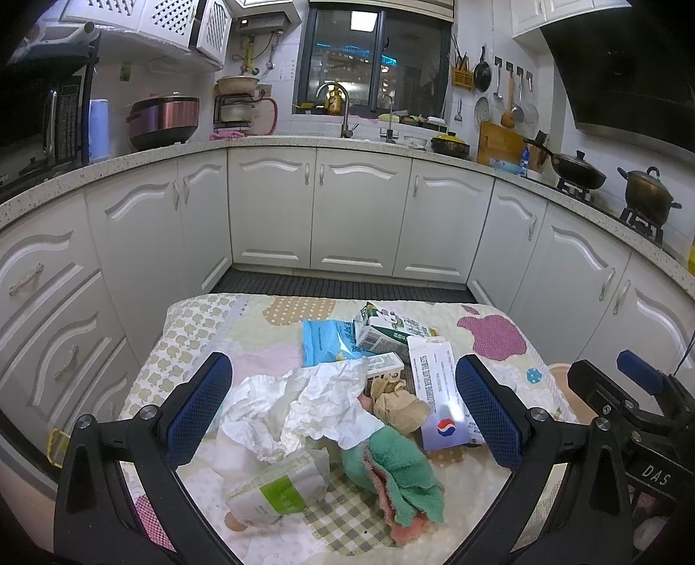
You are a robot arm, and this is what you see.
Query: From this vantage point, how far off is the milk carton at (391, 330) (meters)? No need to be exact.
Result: 0.29
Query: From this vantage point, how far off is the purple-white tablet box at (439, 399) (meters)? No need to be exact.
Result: 0.24
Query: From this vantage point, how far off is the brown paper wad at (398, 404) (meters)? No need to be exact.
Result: 0.21
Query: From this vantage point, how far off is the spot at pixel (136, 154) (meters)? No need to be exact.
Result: 0.50
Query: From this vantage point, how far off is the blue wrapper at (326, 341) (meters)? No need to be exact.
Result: 0.30
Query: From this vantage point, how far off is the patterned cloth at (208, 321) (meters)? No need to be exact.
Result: 0.36
